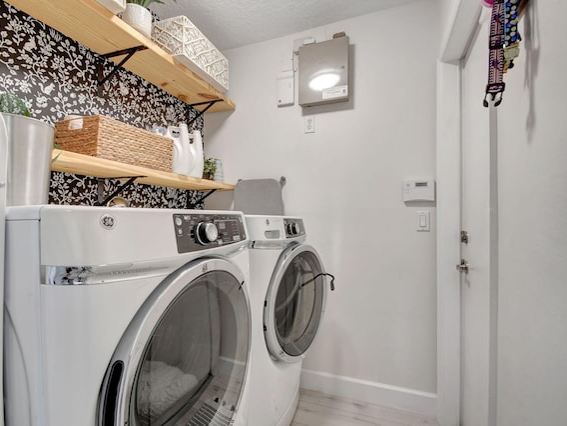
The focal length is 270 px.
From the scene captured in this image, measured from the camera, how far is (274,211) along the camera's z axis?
1.92m

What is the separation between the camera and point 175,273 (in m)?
0.64

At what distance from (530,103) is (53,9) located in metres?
1.72

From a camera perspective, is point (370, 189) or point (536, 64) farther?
point (370, 189)

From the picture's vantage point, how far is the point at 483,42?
3.74ft

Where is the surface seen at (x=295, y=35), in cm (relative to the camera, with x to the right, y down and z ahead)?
(9, -127, 197)

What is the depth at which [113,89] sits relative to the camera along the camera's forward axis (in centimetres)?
154

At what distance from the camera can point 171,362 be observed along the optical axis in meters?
0.72

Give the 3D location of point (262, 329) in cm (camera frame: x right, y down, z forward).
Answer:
(-8, 44, 104)

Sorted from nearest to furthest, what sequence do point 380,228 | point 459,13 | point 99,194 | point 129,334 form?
1. point 129,334
2. point 459,13
3. point 99,194
4. point 380,228

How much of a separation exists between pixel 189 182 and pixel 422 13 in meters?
1.74

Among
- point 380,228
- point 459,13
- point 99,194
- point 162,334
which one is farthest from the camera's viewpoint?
point 380,228

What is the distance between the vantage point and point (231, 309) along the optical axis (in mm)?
875

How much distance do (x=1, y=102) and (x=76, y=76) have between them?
68 cm

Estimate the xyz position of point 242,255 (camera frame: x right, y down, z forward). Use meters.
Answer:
(-0.14, 0.14, 0.90)

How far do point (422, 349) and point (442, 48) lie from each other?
1.70 m

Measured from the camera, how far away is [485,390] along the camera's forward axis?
3.40ft

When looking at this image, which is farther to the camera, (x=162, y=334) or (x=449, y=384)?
(x=449, y=384)

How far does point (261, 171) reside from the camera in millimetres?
2043

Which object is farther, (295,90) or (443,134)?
(295,90)

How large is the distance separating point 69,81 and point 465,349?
2346mm

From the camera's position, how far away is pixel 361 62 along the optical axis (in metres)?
1.80

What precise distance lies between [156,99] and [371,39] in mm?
1468
